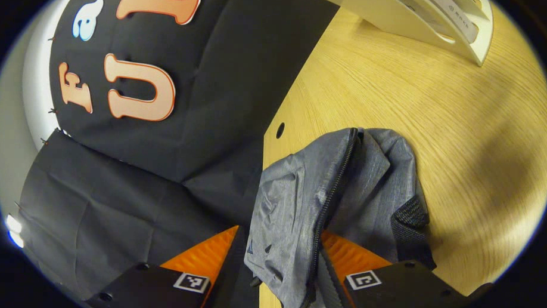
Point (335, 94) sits 371 mm from the camera.
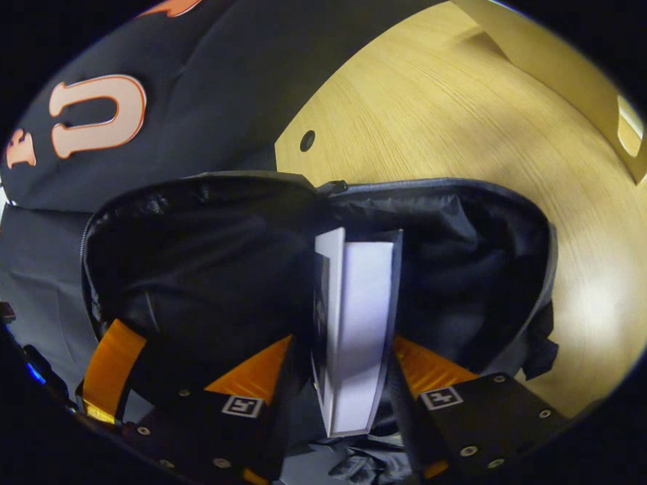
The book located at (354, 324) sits 99 mm from the camera.
